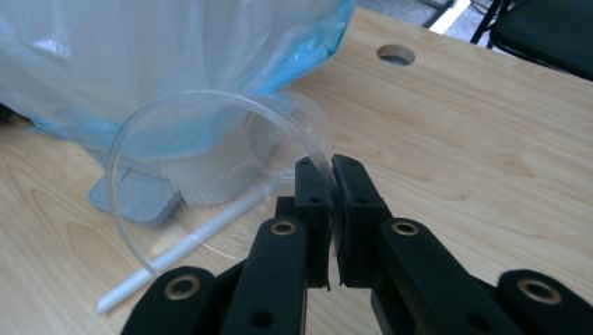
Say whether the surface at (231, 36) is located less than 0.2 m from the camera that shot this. Yes
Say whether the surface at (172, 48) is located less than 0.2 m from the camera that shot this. Yes
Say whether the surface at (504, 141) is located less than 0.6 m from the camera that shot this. Yes
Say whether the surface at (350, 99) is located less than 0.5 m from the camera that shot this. Yes
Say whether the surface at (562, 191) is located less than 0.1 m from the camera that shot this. No
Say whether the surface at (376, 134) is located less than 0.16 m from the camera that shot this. No
